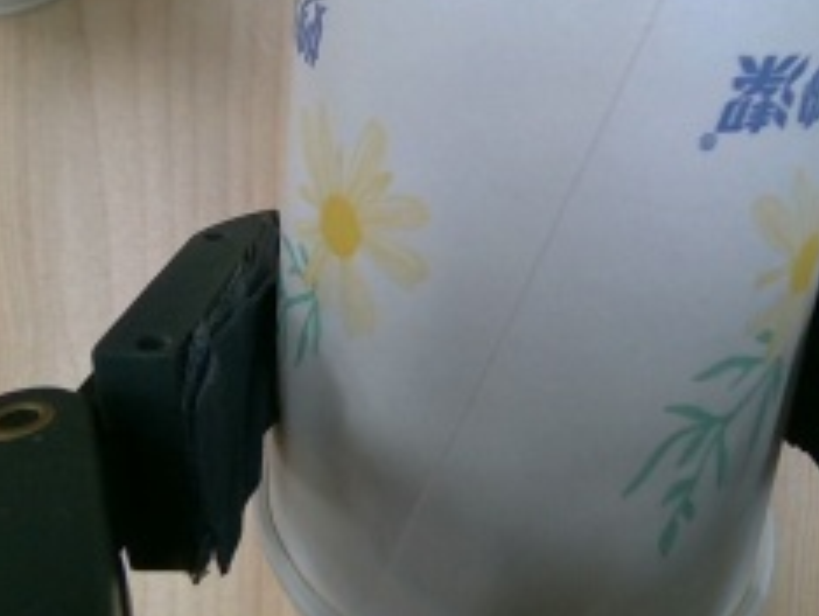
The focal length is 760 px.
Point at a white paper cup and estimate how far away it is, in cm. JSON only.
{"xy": [586, 1], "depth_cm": 6.0}
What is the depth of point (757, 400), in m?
0.077
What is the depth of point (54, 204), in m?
0.196
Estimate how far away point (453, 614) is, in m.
0.080
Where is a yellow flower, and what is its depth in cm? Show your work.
Location: (358, 215)
Endpoints: (362, 131), (362, 334)
Apparent span = 334 - 131 = 203 px
True span ~ 2.0 cm
Depth = focal length * true span / apparent span = 760 * 2.0 / 203 = 7.5 cm
